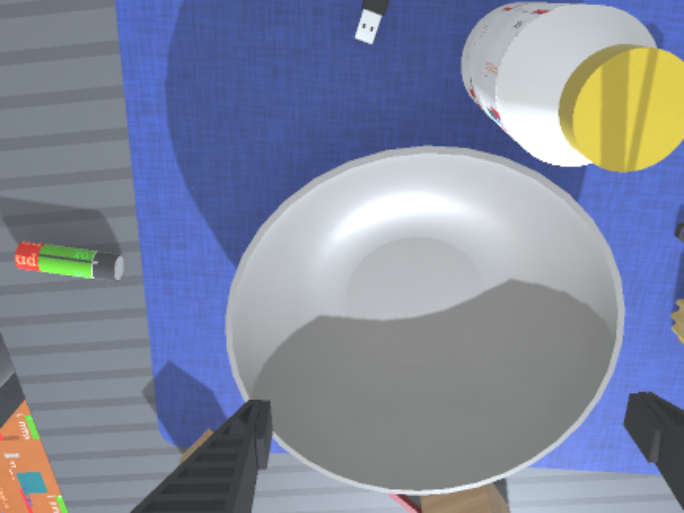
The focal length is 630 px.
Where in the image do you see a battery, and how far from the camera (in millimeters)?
(69, 262), 314 millimeters

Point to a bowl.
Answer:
(425, 320)

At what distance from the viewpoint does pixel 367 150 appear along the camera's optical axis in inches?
11.92

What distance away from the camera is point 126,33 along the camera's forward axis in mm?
287

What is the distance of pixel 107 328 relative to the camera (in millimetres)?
344

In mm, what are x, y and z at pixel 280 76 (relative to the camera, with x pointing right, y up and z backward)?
(-28, 82, -292)

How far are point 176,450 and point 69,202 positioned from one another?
16.0 cm

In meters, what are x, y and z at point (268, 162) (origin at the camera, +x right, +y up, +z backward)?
(-0.036, 0.045, -0.307)

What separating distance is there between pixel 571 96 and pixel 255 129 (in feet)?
0.562

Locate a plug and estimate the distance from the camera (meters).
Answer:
(376, 0), 0.268 meters

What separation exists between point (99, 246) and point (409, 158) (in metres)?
0.168

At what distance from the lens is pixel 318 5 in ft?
0.920

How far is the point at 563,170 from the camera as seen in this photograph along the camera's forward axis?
0.304 metres

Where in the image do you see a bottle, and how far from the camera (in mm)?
(579, 84), 160 mm

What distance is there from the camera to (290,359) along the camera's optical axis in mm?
326

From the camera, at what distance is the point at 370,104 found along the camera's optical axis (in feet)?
0.968

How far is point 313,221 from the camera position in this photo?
0.297 metres
